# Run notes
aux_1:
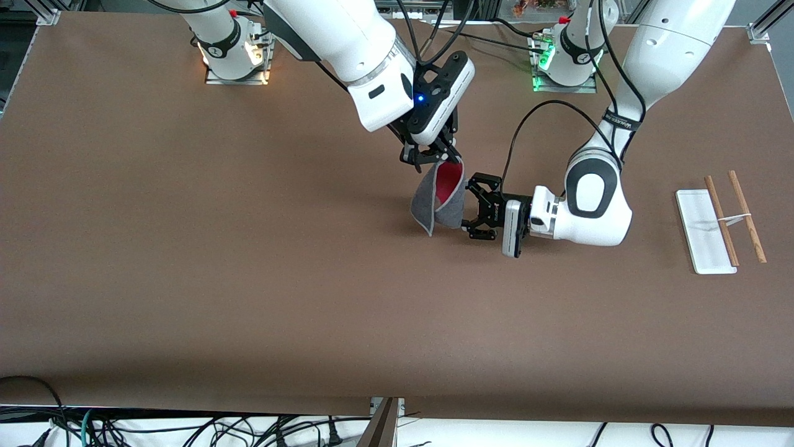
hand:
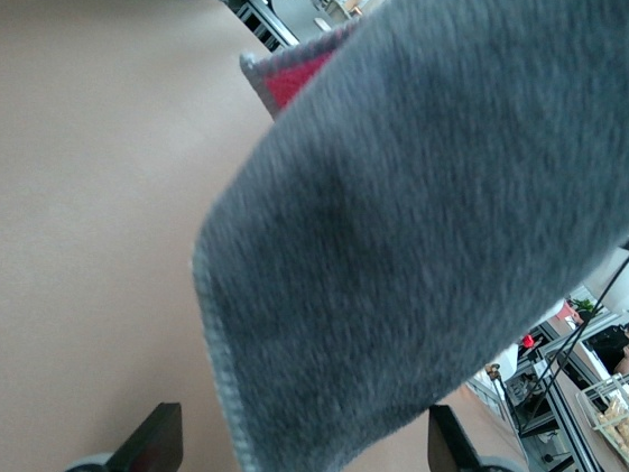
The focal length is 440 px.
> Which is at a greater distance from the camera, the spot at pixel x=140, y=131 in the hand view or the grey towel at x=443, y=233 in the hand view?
The spot at pixel x=140, y=131 in the hand view.
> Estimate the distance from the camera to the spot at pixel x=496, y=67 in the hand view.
Around 104 mm.
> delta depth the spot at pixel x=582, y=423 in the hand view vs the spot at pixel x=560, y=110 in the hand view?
Around 1386 mm.
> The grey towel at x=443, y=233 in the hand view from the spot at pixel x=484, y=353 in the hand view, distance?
Around 42 mm.
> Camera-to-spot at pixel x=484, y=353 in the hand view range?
Around 130 mm.
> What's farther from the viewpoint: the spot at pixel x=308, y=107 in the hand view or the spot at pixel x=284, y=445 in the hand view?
The spot at pixel x=284, y=445 in the hand view.
